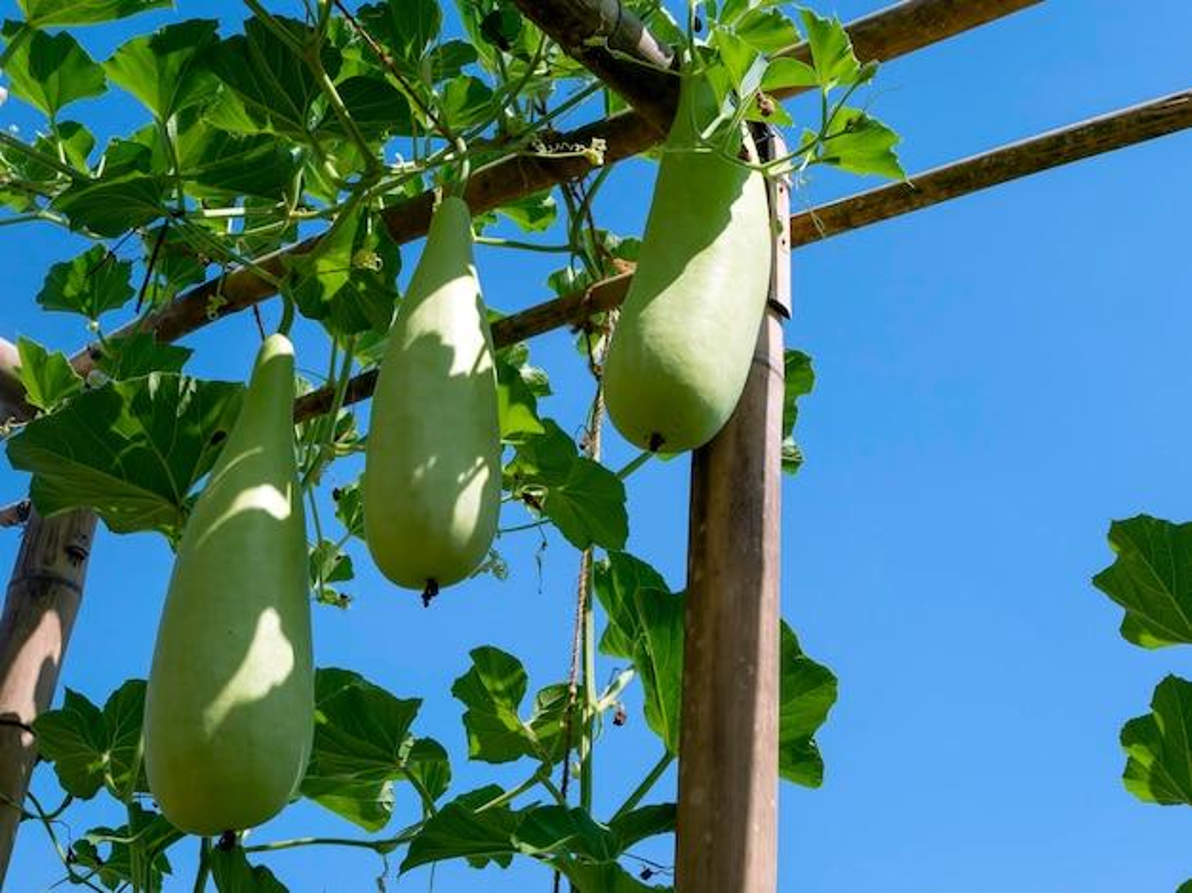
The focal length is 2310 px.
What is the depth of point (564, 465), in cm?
212.7
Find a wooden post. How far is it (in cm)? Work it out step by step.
Position in the image: (734, 629)
Edges: (716, 892), (774, 143)
Size in pixels = sqrt((774 - 716)^2 + (892 - 143)^2) = 751 px
Real size ≈ 58.3 cm
Depth = focal length * real size / size in pixels = 2310 * 58.3 / 751 = 179.3 cm
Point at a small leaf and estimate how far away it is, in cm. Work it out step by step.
Position in the image: (802, 711)
Edges: (785, 621), (804, 785)
Size in pixels = sqrt((804 - 785)^2 + (785 - 621)^2) = 165 px
Real size ≈ 14.3 cm
Depth = focal length * real size / size in pixels = 2310 * 14.3 / 165 = 200.2 cm
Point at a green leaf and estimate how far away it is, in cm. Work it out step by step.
Position in the image: (646, 636)
Edges: (619, 553), (676, 753)
Size in pixels = sqrt((676 - 619)^2 + (753 - 553)^2) = 208 px
Real size ≈ 18.0 cm
Depth = focal length * real size / size in pixels = 2310 * 18.0 / 208 = 199.9 cm
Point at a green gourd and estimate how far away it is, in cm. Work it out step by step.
Position in the image: (237, 629)
Edges: (214, 831), (275, 336)
Size in pixels = sqrt((275 - 214)^2 + (831 - 336)^2) = 499 px
Real size ≈ 34.3 cm
Depth = focal length * real size / size in pixels = 2310 * 34.3 / 499 = 158.8 cm
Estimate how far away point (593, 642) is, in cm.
212.4
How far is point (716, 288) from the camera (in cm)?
172.8
